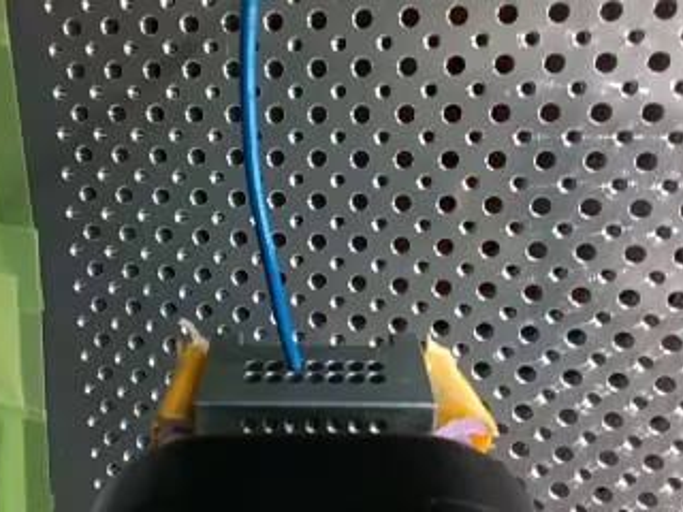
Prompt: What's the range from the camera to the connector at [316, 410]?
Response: That's 104 millimeters.

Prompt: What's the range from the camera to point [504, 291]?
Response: That's 302 millimeters.

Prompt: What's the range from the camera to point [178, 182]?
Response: That's 316 millimeters.

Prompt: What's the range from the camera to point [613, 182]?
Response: That's 286 millimeters.

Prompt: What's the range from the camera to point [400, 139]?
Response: That's 293 millimeters.

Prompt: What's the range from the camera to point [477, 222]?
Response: That's 297 millimeters.

